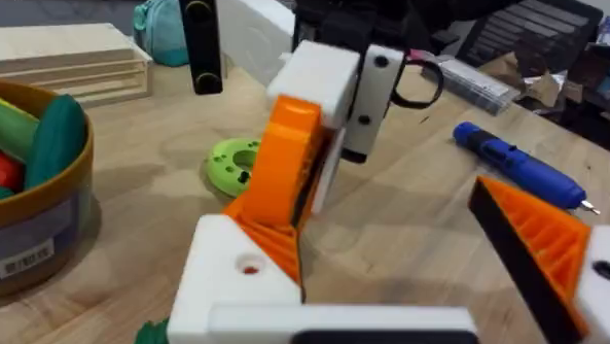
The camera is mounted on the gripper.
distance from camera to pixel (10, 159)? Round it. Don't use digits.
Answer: twenty-seven centimetres
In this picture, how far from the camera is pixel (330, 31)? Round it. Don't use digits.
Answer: twenty centimetres
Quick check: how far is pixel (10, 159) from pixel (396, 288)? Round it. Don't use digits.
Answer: thirty-four centimetres
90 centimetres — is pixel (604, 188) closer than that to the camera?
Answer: yes
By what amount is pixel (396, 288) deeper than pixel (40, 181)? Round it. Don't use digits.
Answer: twelve centimetres
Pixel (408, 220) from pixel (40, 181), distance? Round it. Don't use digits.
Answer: thirty-six centimetres
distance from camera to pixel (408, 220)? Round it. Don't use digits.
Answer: forty-four centimetres
